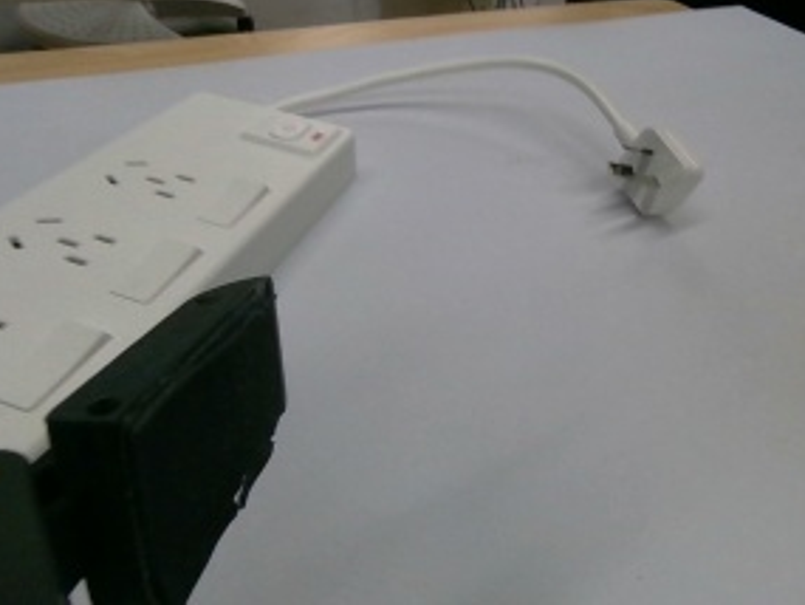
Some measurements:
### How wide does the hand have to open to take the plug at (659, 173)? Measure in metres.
0.039 metres, roughly.

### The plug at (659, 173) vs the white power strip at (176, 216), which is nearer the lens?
Pretty sure it's the white power strip.

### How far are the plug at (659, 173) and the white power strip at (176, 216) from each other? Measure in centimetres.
roughly 21.3 centimetres

